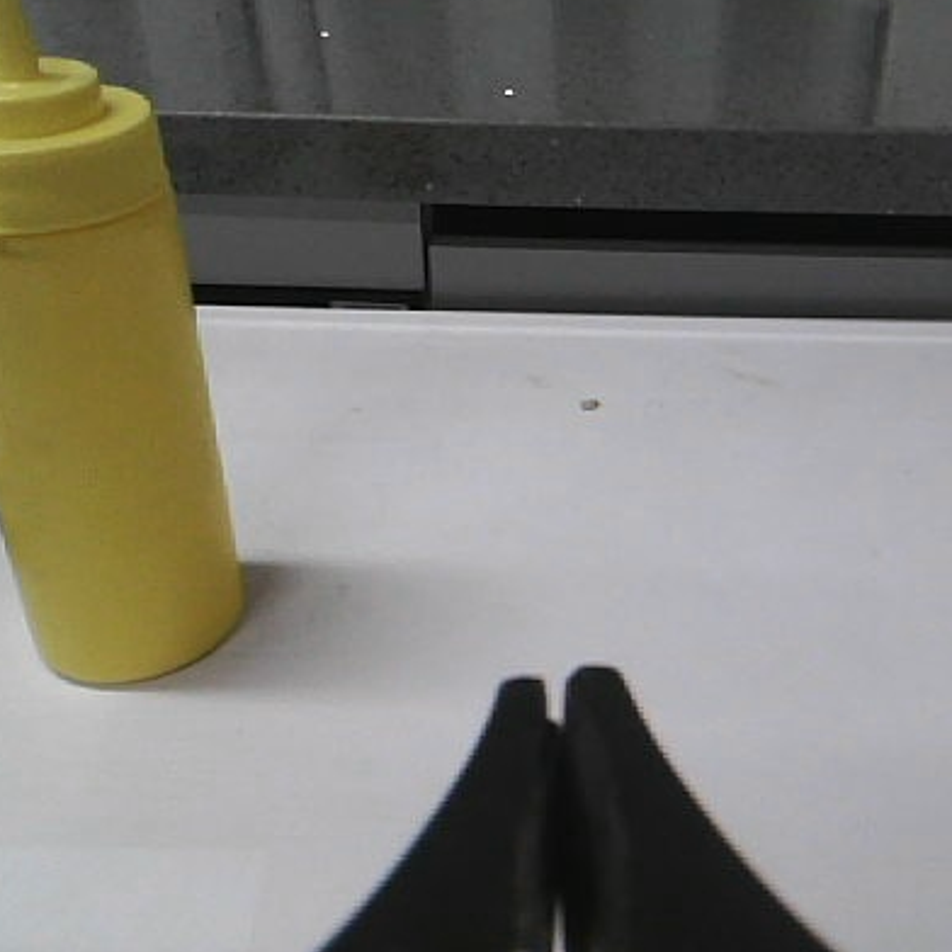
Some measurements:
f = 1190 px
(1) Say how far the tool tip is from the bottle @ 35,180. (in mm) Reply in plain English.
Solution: About 222 millimetres straight-line.
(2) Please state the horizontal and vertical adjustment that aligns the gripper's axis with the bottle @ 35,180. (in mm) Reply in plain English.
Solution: Go 125 millimetres left and 29 millimetres up.
